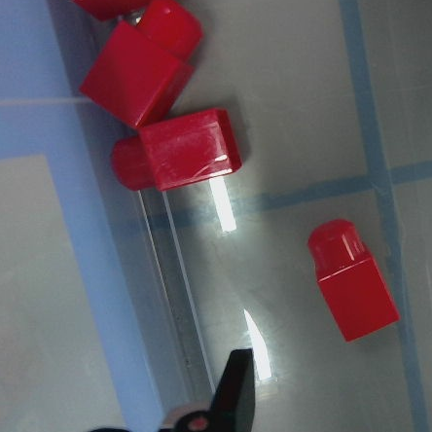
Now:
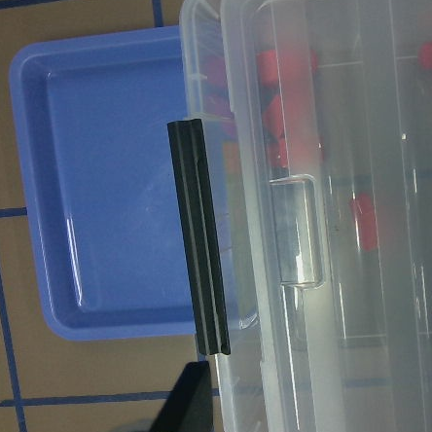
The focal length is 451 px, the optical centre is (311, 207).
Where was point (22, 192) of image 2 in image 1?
out of view
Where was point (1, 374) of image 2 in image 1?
out of view
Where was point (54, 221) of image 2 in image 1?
out of view
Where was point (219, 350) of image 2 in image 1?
out of view
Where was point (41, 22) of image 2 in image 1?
out of view
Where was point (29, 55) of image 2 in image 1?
out of view
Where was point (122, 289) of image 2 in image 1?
out of view
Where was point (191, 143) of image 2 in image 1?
out of view
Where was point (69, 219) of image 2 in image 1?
out of view
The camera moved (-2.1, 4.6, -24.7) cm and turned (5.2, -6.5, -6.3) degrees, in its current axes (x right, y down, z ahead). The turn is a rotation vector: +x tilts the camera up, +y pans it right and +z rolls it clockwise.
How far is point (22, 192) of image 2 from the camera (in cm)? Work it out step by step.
Same point in image 1: out of view, so can't triangulate
Depth by eye ≈ 52.2 cm
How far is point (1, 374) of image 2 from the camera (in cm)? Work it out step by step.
Same point in image 1: out of view, so can't triangulate
Depth by eye ≈ 55.1 cm
